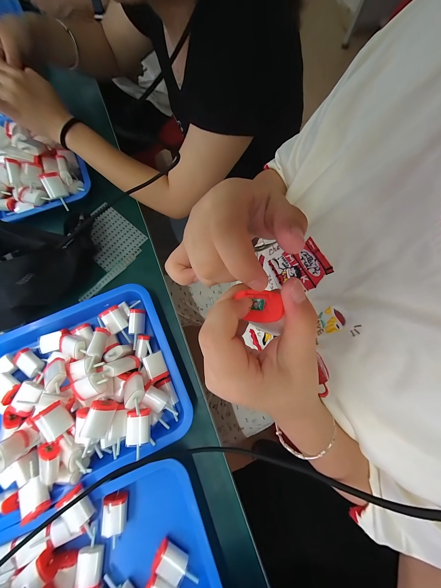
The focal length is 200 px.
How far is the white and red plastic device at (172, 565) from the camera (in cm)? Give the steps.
Edge pixels: (155, 553), (198, 581)
Real size ~ 7.2 cm
Size in pixels = sqrt((198 - 155)**2 + (581 - 553)**2) = 51 px
Distance = focal length * real size / size in pixels = 200 * 7.2 / 51 = 28.2 cm
